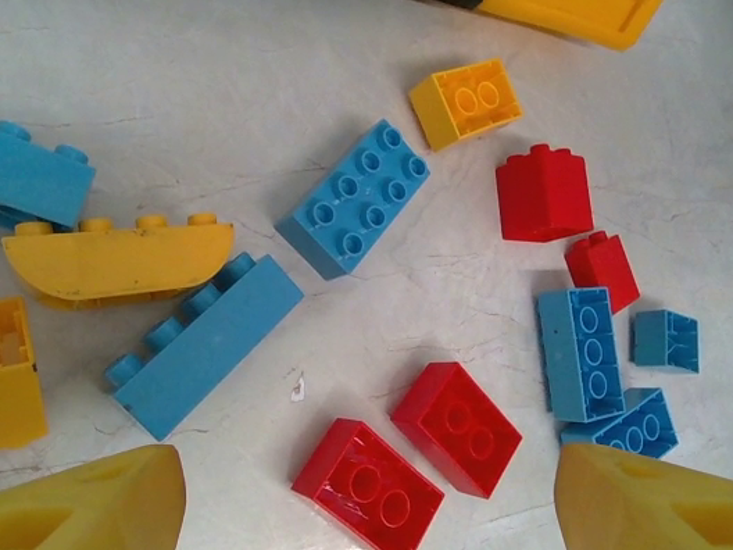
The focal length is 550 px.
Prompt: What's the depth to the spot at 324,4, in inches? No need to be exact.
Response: Estimated at 10 inches.

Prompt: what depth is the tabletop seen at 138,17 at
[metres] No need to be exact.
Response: 0.20 metres or so.

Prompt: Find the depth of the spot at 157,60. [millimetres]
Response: Close to 202 millimetres.

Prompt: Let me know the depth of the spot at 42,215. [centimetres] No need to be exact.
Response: Approximately 15 centimetres.

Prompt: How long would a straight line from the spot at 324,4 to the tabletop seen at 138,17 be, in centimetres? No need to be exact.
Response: I'd say 8 centimetres.

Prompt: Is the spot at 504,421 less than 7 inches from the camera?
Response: No.

